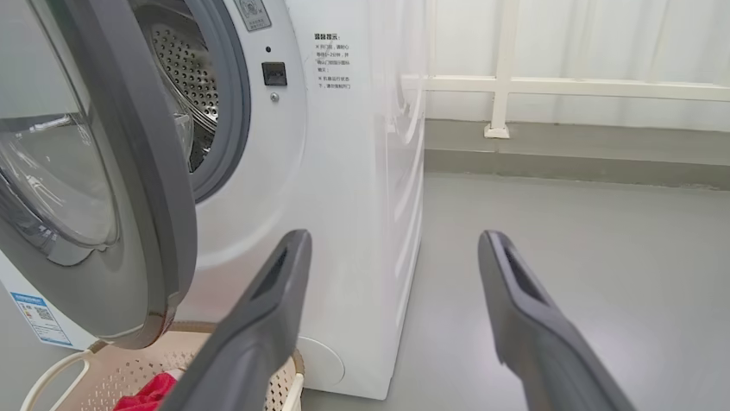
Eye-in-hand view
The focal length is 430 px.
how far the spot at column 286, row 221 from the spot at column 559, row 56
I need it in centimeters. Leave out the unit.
102.7
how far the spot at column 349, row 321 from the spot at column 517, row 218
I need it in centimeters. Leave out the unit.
64.4
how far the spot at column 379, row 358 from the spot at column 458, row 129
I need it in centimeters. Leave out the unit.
86.8
